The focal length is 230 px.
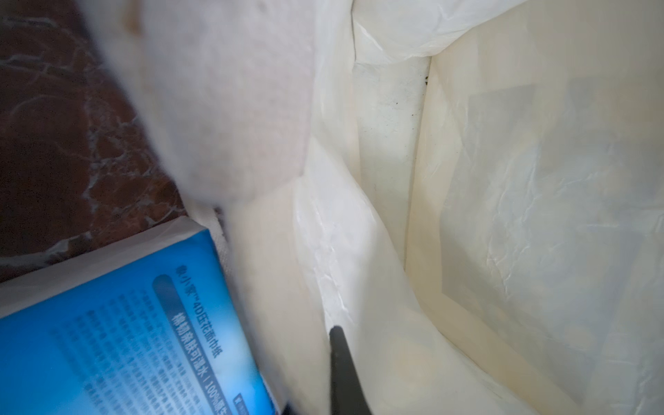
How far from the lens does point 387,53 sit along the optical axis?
0.198 meters

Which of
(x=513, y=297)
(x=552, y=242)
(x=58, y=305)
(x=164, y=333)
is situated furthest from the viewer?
(x=513, y=297)

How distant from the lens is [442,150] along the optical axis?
240 millimetres

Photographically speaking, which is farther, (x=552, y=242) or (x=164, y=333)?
(x=552, y=242)

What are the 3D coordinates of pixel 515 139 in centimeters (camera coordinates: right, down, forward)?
(14.5, -4.9, 18.2)

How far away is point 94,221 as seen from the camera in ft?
0.452

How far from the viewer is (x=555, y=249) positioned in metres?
0.182

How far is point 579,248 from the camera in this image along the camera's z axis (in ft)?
0.566

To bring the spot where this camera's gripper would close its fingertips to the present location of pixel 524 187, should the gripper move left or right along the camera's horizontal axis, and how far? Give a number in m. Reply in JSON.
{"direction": "right", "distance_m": 0.157}

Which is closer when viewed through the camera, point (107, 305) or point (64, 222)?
point (107, 305)

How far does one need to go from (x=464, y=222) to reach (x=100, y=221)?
0.288 meters

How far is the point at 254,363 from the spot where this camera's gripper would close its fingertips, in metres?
0.073

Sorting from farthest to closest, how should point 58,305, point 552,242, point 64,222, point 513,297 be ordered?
point 513,297 > point 552,242 > point 64,222 > point 58,305

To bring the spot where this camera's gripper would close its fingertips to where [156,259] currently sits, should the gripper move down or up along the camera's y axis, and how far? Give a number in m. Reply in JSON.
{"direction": "up", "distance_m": 0.028}

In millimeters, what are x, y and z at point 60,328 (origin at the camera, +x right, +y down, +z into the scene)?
(-98, 41, 84)

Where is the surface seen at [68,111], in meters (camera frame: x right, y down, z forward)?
(-0.144, -0.049, 0.127)

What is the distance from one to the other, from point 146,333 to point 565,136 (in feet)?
0.896

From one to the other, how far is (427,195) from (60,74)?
0.297m

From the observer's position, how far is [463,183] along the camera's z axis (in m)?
0.229

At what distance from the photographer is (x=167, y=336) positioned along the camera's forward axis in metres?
0.106

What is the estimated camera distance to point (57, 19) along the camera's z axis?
122mm

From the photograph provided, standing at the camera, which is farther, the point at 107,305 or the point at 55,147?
the point at 55,147

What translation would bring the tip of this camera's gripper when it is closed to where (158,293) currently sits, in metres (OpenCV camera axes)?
(-0.077, -0.014, 0.008)

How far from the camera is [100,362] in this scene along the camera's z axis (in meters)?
0.091

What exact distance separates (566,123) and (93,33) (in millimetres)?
304

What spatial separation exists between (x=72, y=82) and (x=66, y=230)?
0.252 ft

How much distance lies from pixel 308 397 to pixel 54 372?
97 millimetres
